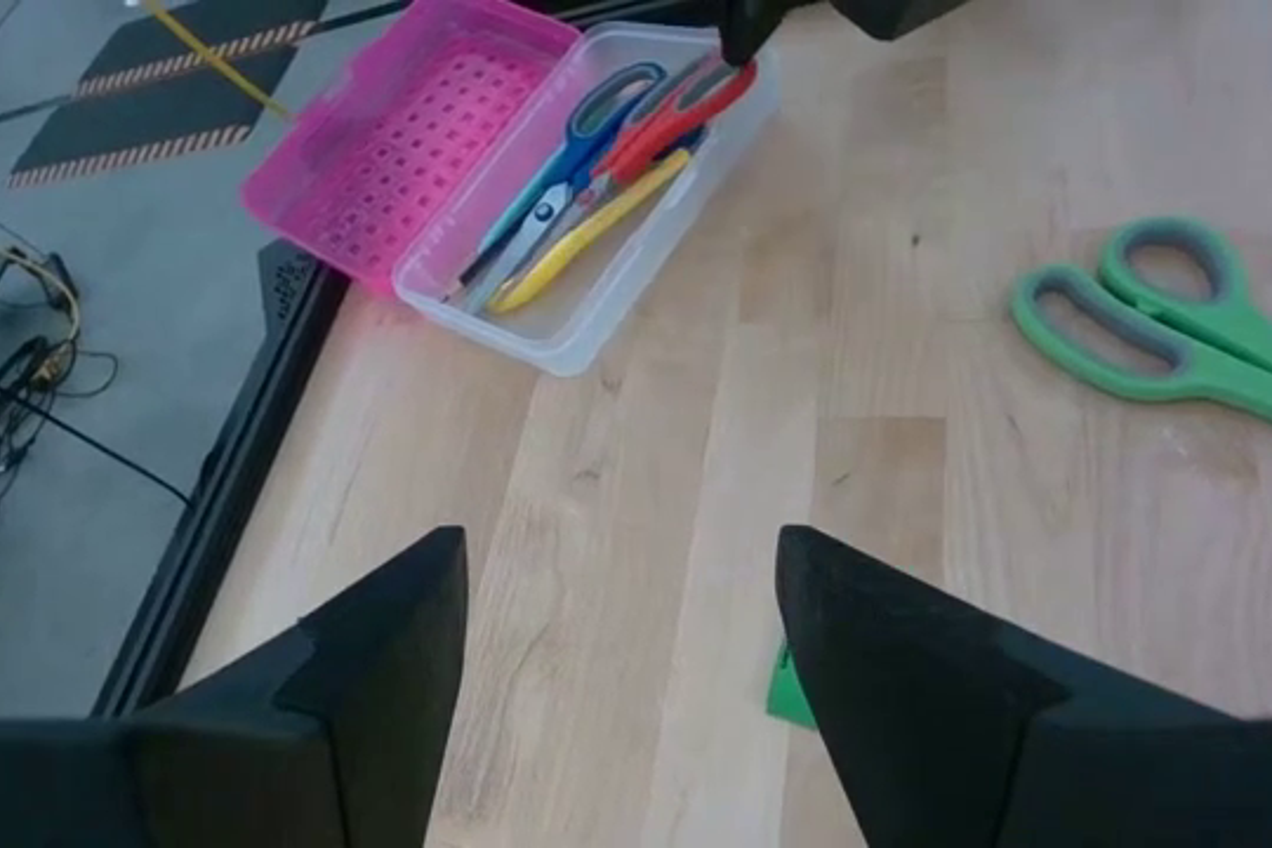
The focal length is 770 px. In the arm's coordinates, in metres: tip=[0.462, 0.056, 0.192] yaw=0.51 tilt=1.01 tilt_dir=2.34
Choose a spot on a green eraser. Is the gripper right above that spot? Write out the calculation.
Green eraser: at (783, 698)
Spot straight below the gripper: (802, 790)
Offset right in the image ≈ -0.001 m
Offset up in the image ≈ 0.029 m
Image right, in the arm's axes = (cos(yaw), sin(yaw)) = (cos(0.51), sin(0.51)) = (0.873, 0.488)
Image up, in the arm's axes = (-sin(yaw), cos(yaw)) = (-0.488, 0.873)
Move = offset right · image right + offset up · image up = -0.001 · (0.873, 0.488) + 0.029 · (-0.488, 0.873) = (-0.015, 0.025) m
Target = tip + move = (0.462, 0.056) + (-0.015, 0.025) = (0.447, 0.081) m
Length of the move = √((-0.015)² + 0.025²) = 0.029 m
Lined up (within 0.02 m)? 0.029 ≥ 0.02, so no
